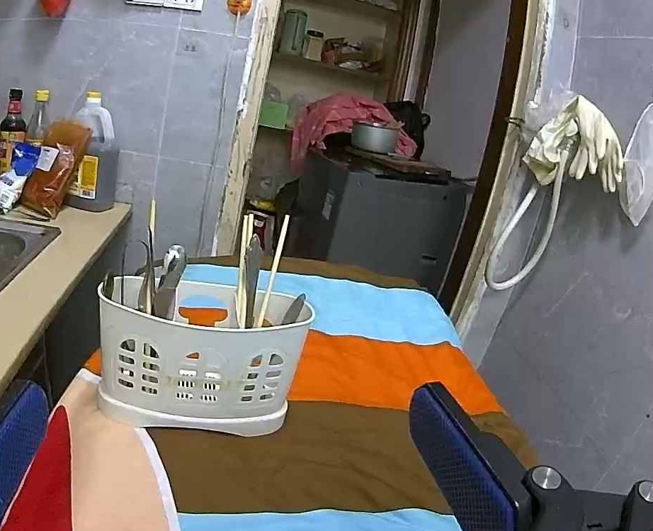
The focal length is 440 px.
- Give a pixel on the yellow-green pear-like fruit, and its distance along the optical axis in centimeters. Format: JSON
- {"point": null, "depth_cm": null}
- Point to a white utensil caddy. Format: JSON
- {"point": [205, 367]}
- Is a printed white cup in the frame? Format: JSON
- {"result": false}
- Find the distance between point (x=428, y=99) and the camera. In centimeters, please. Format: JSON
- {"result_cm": 197.8}
